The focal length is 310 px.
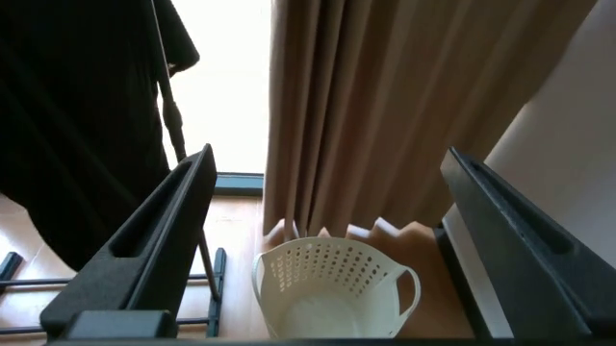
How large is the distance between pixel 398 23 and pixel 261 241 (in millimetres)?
991

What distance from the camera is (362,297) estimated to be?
1122 millimetres

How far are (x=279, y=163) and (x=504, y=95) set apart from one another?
30.94 inches

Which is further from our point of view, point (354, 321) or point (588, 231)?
point (354, 321)

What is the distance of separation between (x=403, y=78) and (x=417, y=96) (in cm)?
8.1

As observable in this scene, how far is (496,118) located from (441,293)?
0.724 meters

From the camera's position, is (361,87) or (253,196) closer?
(361,87)

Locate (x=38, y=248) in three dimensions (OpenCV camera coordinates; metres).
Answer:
(-1.038, 0.289, 1.195)

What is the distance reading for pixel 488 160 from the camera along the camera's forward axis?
1.141 m

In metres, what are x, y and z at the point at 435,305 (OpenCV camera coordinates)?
(0.523, 0.523, 1.230)

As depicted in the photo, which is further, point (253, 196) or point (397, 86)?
point (253, 196)

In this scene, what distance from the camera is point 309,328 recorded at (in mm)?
1089

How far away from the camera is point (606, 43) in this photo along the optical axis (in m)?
0.782

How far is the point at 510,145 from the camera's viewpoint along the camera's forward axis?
1057 millimetres

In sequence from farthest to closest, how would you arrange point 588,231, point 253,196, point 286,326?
point 253,196 > point 286,326 > point 588,231

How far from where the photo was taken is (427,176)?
3.948 feet

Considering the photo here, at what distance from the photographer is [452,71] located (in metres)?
0.924

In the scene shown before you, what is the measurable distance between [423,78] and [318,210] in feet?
2.083

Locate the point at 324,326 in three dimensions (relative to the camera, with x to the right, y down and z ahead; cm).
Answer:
(7.2, 54.2, 110.0)

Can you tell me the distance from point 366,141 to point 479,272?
2.189ft

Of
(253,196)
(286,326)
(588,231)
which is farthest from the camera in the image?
(253,196)

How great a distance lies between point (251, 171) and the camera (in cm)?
154.8

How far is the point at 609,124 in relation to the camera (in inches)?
29.63
